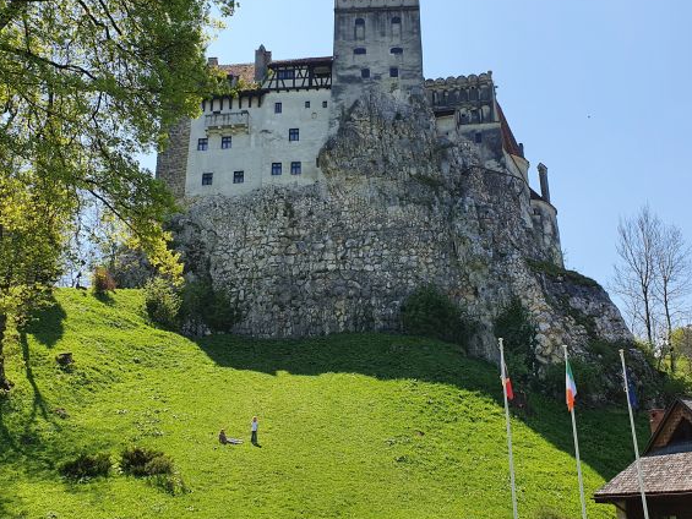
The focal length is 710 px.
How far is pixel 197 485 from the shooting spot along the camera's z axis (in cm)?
2764

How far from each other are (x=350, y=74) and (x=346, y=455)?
123 feet

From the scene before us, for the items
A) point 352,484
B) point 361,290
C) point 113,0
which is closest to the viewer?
point 113,0

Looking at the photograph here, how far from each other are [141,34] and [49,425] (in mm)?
23654

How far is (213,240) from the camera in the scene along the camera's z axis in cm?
5644

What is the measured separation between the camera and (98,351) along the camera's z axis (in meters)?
41.4

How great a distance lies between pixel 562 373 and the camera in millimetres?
45008

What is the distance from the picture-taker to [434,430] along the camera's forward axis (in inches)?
1432

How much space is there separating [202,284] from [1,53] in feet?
143

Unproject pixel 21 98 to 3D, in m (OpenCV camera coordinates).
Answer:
(-5.86, -2.91, 12.58)

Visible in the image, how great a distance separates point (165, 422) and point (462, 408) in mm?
15841

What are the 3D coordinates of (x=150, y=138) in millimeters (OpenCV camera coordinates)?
(-3718, -2293, 13278)

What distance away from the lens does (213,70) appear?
1473 cm

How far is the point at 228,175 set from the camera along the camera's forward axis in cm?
5883

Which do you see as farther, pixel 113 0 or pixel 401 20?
pixel 401 20

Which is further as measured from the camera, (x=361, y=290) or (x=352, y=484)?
(x=361, y=290)

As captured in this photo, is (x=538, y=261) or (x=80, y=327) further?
(x=538, y=261)

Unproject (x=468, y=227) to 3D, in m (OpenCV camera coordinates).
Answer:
(9.47, -2.54, 54.64)

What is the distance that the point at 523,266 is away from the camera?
170 ft

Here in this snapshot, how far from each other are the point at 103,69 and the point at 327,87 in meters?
48.9

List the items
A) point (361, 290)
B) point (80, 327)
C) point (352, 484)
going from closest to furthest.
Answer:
point (352, 484), point (80, 327), point (361, 290)

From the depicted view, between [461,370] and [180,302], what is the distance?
20344mm

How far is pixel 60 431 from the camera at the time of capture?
3106 cm
